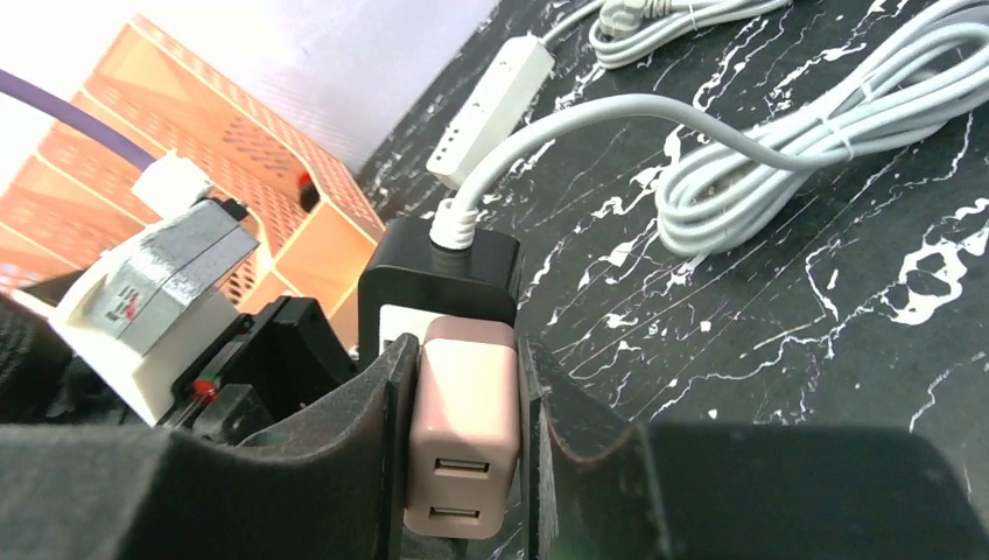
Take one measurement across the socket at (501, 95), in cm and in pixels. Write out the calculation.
Real size ≈ 16.2 cm
Edge pixels: (443, 183), (539, 41)
Apparent size = √((539 − 443)² + (183 − 41)²) = 171 px
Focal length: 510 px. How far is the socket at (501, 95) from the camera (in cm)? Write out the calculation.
Distance = focal length × real size ÷ apparent size = 510 × 16.2 ÷ 171 = 48.3 cm
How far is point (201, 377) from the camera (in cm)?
18.6
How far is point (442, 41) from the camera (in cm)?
66.0
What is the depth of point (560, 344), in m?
0.335
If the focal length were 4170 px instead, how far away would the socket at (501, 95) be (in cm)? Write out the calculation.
Distance = focal length × real size ÷ apparent size = 4170 × 16.2 ÷ 171 = 395.1 cm
